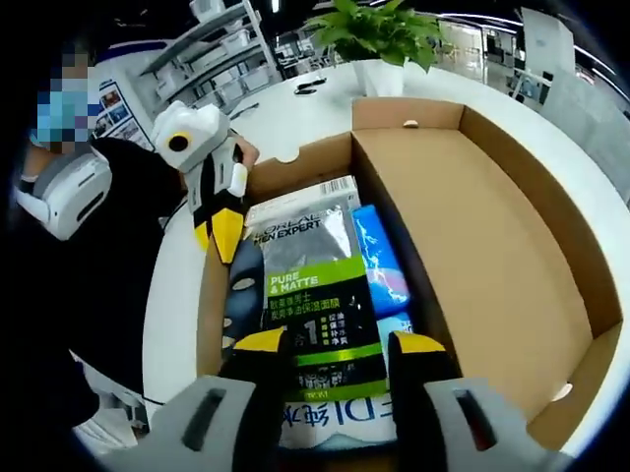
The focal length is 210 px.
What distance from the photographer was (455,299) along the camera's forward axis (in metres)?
0.088

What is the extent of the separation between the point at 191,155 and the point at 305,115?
17.24 inches

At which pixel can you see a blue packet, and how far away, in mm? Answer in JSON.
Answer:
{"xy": [384, 261], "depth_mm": 145}

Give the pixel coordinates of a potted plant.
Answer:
(384, 39)

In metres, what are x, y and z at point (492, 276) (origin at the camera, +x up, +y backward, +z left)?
(-0.021, -0.093, -0.096)

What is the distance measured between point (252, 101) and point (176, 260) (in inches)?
43.64

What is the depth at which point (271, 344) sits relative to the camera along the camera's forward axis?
0.088m

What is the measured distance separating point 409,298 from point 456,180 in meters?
0.105

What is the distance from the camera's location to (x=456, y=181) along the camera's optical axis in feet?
0.474

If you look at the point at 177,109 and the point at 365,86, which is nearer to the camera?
the point at 177,109

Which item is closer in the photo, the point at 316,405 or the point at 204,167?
the point at 316,405

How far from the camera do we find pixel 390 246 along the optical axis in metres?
0.151

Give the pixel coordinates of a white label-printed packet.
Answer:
[335,424]

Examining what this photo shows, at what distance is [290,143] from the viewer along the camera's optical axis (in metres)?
0.423

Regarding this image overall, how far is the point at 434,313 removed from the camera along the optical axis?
0.095 meters

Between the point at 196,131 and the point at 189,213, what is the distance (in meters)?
0.298

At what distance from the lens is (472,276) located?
0.095 meters

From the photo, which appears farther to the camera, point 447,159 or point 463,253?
point 447,159

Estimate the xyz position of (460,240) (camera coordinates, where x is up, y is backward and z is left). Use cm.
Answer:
(0.0, -11.0, -8.0)

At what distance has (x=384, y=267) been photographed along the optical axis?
14.2 cm
